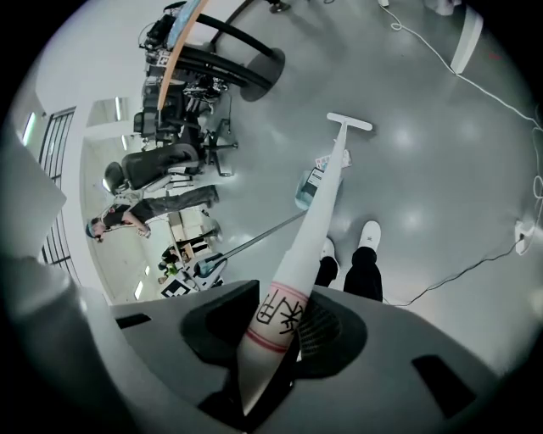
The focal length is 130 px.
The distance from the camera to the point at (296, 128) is 76 cm.
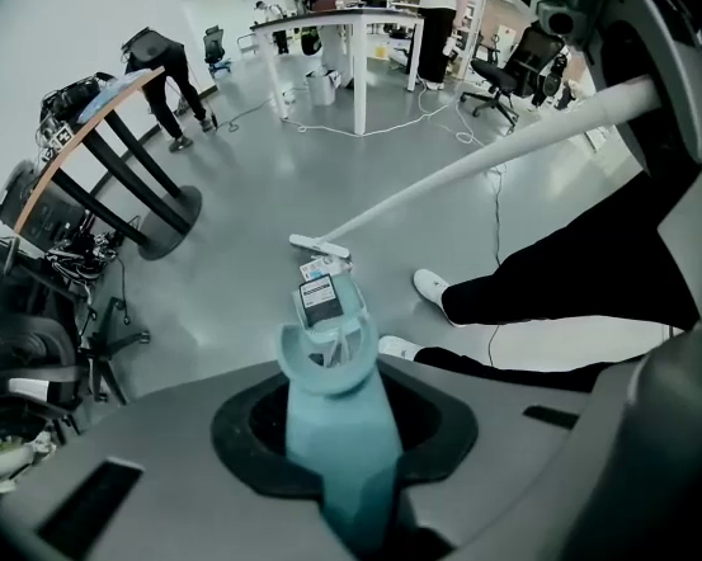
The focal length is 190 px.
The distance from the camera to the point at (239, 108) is 135 cm.
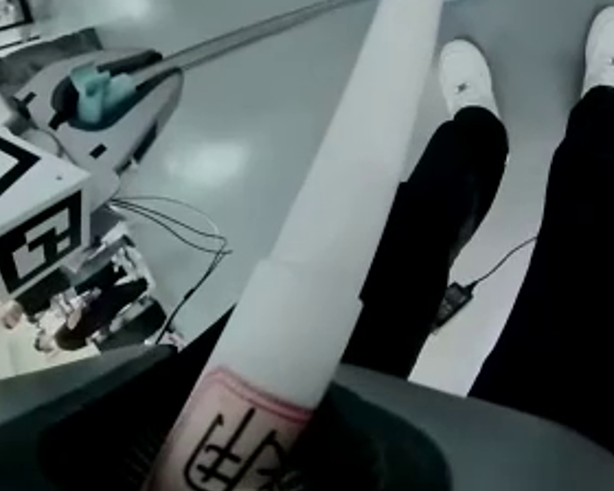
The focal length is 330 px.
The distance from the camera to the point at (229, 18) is 85 cm.
